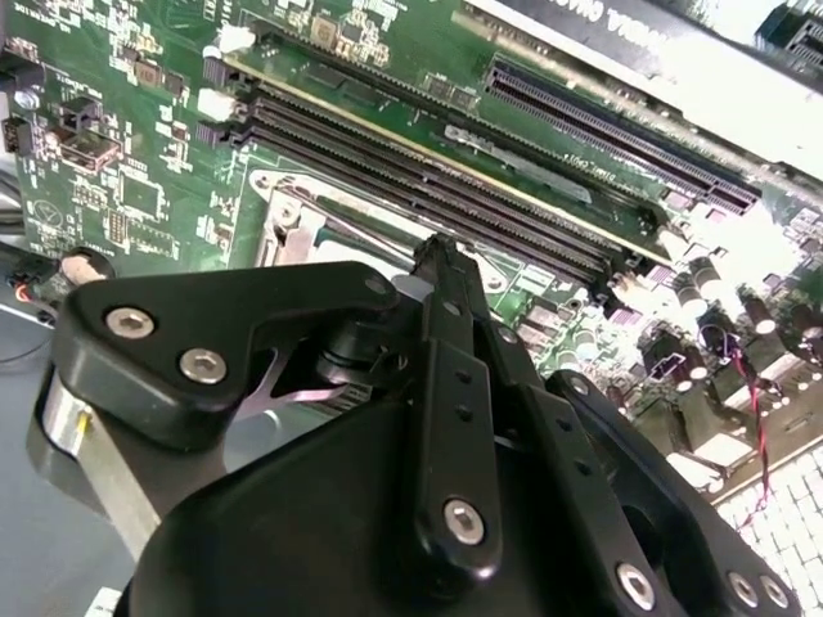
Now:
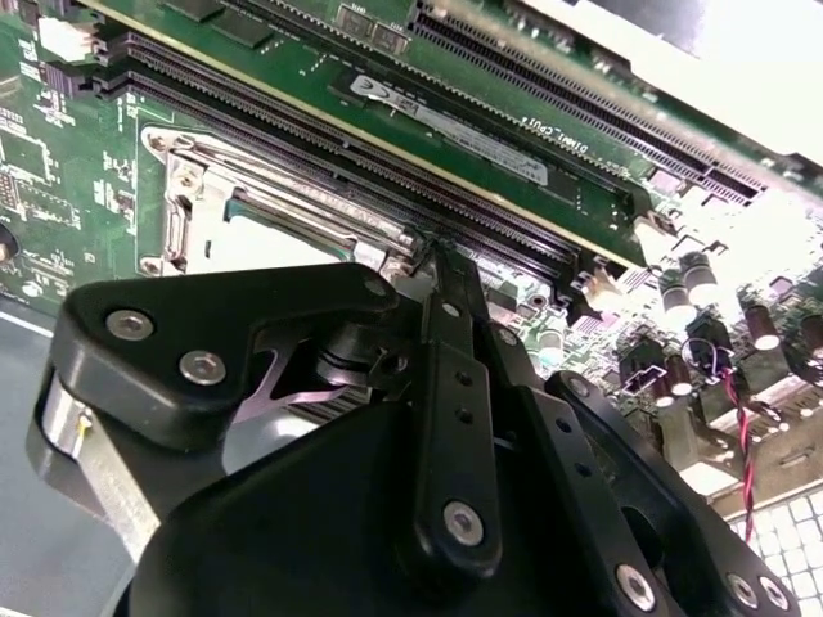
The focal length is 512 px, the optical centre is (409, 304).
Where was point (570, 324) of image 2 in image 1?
[607, 318]
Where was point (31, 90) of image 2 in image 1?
[159, 144]
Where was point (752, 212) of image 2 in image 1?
[746, 221]
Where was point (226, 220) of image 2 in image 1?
[316, 245]
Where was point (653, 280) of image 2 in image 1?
[670, 281]
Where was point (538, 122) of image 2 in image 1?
[577, 158]
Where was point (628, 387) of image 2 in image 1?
[653, 374]
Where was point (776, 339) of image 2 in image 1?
[773, 324]
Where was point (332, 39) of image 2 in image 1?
[420, 99]
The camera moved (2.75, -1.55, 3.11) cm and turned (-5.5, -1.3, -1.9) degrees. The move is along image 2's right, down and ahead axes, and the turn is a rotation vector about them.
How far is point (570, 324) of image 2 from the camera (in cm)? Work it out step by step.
Match in image 1: (607, 318)
Lens distortion: small
Without the rotation = (607, 318) rotated by (5.5, 1.3, 1.9) degrees = (621, 276)
Parallax in x = 621 − 570 = 51 px
Pixels from centre = 621 − 409 = 212 px
Depth = (focal length × move right − pixels from centre × move ahead) / parallax = (512 × 2.75 − 212 × 3.11) / 51 = (1408 − 659.32) / 51 = 748.68 / 51 = 14.7 cm
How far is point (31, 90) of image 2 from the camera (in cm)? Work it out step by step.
Match in image 1: (159, 144)
Lens distortion: small
Without the rotation = (159, 144) rotated by (5.5, 1.3, 1.9) degrees = (171, 82)
Parallax in x = 171 − 31 = 140 px
Pixels from centre = 171 − 409 = -238 px
Depth = (focal length × move right − pixels from centre × move ahead) / parallax = (512 × 2.75 − (-238) × 3.11) / 140 = (1408 − (-740.18)) / 140 = 2148.18 / 140 = 15.3 cm
